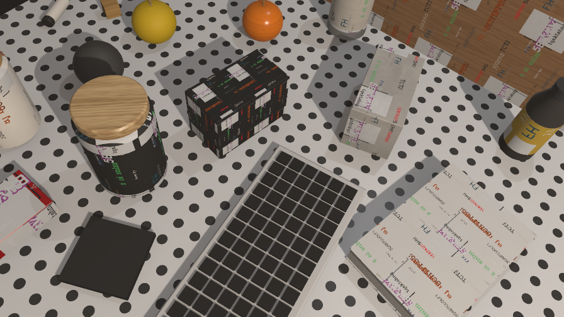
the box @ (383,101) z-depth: 58.9 cm.
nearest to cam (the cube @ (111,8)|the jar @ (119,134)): The jar.
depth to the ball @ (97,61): 61.0 cm.
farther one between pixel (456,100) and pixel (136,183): Pixel (456,100).
